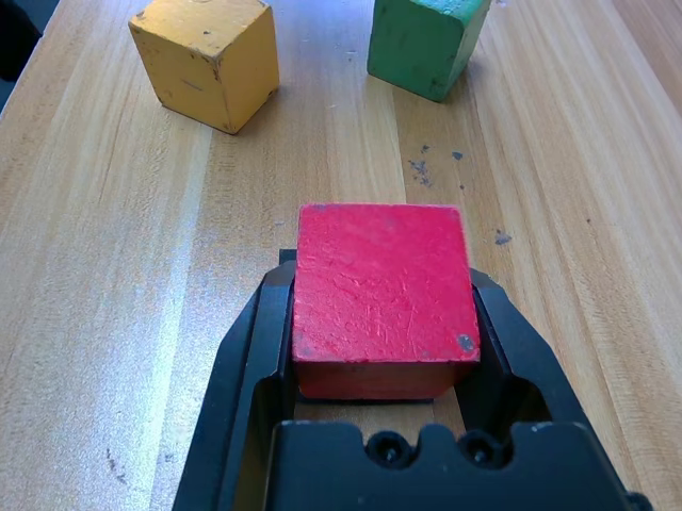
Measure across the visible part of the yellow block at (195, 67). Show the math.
True span ≈ 5.4 cm
Opposite edges: (145, 67), (277, 67)
Span in pixels = 277 − 145 = 132 px
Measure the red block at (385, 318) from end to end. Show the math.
True span ≈ 5.1 cm
Opposite edges: (385, 205), (385, 398)
Span in pixels = 398 − 205 = 193 px
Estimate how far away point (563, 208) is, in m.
0.168
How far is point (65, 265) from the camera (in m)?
0.147
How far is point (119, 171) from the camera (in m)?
0.168
